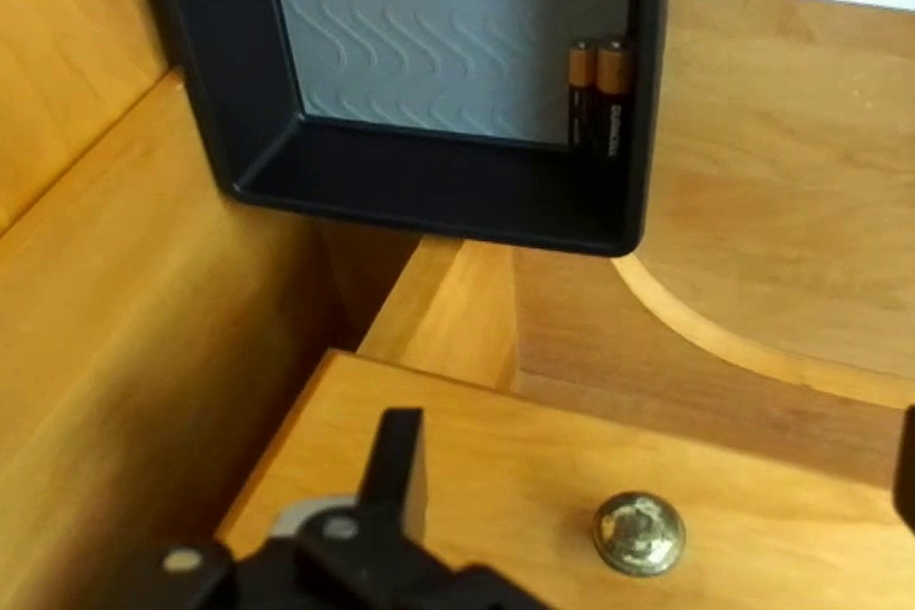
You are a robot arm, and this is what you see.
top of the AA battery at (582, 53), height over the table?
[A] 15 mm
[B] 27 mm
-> B
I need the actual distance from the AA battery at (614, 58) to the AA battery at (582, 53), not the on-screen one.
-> 12 mm
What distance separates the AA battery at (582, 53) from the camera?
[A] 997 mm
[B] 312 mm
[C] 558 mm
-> B
